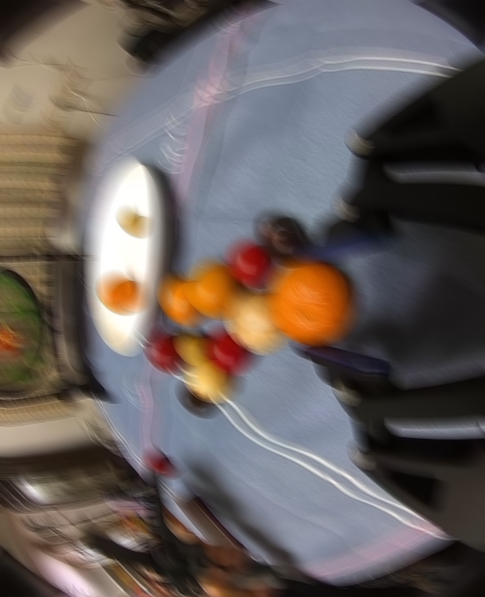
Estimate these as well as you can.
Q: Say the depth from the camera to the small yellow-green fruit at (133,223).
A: 0.242 metres
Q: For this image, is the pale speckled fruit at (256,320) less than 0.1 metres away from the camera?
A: No
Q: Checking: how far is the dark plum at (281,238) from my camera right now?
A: 0.121 metres
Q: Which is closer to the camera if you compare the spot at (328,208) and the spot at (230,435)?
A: The spot at (328,208)
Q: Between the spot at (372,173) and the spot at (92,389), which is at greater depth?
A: The spot at (92,389)
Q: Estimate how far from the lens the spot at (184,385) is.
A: 0.231 metres
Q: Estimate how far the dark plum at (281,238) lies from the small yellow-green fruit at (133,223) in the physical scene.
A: 0.204 metres
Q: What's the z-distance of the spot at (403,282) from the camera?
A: 0.099 metres
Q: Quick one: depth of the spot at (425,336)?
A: 0.092 metres
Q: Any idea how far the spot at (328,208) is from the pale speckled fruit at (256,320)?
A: 0.081 metres
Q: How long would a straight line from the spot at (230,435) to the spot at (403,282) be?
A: 0.190 metres
